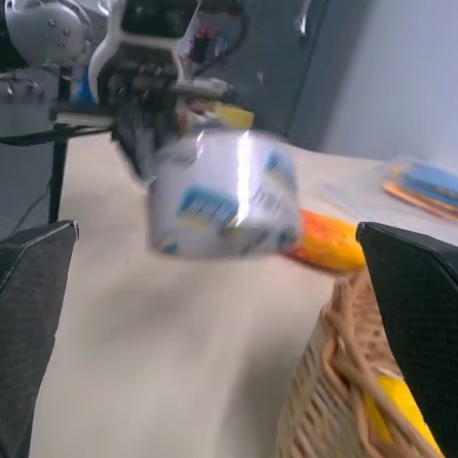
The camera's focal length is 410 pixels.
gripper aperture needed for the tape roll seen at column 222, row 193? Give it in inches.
2.9 inches.
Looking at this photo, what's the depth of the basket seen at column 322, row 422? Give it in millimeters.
169 millimeters.
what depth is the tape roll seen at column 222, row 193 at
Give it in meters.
0.184 meters.
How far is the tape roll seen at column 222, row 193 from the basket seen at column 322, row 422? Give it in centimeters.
10.7 centimeters.
